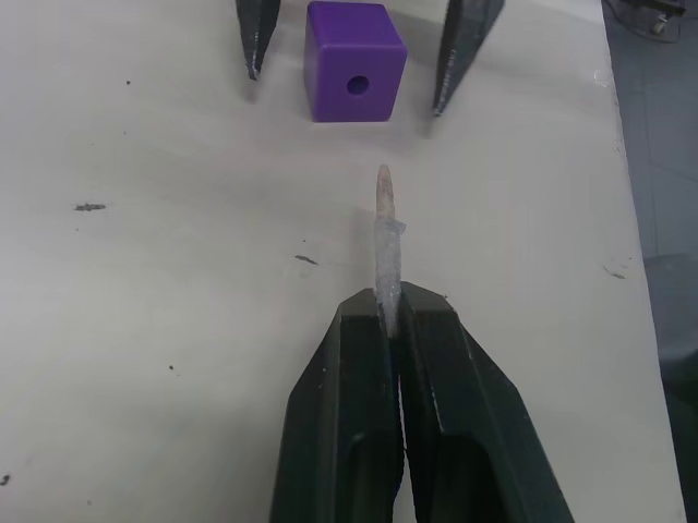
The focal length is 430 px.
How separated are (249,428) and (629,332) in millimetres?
105

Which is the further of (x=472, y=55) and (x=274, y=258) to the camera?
(x=472, y=55)

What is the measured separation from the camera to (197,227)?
11.7 cm

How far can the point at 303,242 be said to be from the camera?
0.389 ft

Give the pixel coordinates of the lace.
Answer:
(384, 235)

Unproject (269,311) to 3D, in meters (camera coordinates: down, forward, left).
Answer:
(0.012, 0.105, 0.019)

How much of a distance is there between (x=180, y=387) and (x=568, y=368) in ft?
0.310

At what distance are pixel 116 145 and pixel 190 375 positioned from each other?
3.05 inches

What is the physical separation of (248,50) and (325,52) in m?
0.030

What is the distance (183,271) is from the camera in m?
0.109

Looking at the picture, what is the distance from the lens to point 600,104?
7.17 inches

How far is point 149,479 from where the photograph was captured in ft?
0.274

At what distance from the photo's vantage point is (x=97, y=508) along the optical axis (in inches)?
3.17

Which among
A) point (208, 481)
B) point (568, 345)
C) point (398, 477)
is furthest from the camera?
point (568, 345)

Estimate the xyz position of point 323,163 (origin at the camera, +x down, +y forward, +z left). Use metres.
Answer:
(-0.031, 0.137, 0.008)

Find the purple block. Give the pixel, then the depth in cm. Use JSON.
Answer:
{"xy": [351, 74], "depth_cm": 13.6}

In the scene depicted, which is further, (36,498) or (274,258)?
(274,258)

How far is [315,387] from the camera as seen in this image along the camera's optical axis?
0.224ft

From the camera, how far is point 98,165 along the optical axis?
0.406 feet
